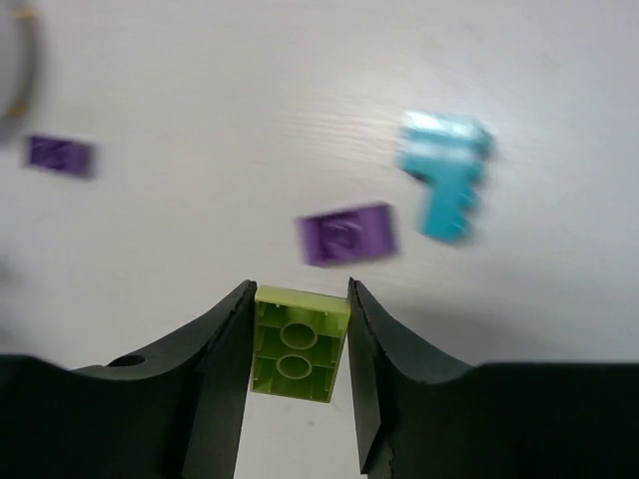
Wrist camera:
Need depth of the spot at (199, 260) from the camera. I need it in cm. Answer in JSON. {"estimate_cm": 32.2}
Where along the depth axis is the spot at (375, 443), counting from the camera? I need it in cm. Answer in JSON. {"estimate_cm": 7.3}
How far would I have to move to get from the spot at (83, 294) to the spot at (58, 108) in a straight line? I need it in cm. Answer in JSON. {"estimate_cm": 18.4}
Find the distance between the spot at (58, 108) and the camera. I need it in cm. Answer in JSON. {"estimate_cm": 37.7}
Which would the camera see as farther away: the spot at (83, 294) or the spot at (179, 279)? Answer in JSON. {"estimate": "spot at (83, 294)"}
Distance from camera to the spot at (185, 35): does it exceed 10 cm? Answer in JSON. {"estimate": true}
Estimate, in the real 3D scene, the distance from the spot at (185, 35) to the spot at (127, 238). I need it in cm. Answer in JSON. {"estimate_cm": 18.0}
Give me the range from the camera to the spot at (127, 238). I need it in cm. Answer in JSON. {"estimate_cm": 35.3}
